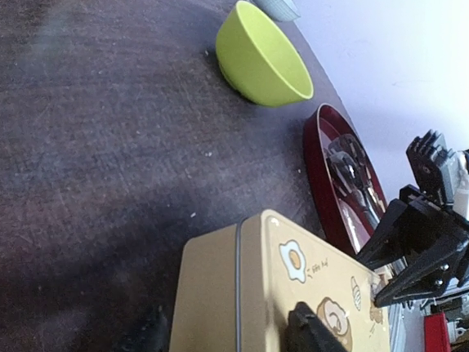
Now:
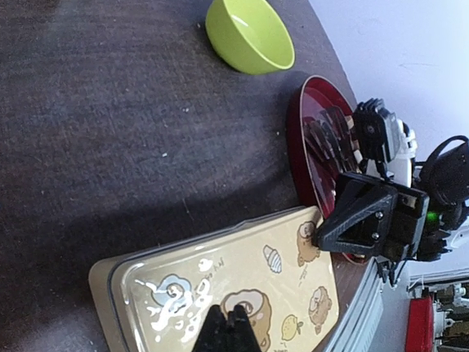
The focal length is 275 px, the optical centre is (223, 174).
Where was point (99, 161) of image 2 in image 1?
[113, 234]
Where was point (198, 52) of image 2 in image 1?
[211, 83]
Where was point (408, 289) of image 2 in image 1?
[421, 307]
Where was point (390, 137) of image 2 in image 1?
moved
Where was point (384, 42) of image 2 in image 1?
[375, 63]
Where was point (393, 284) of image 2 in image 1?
[410, 307]
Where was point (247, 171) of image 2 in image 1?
hidden
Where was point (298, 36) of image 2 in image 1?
hidden
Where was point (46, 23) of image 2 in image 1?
[29, 44]
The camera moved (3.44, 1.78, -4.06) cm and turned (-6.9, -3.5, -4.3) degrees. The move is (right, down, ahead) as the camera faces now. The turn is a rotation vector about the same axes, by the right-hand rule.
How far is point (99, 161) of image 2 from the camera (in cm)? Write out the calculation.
Match in image 1: (113, 234)
Lens distortion: too large to triangulate
Depth by eye ≈ 16.1 cm
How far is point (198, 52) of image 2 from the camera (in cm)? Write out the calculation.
Match in image 1: (211, 83)
Lens distortion: too large to triangulate
Depth by eye ≈ 25.3 cm
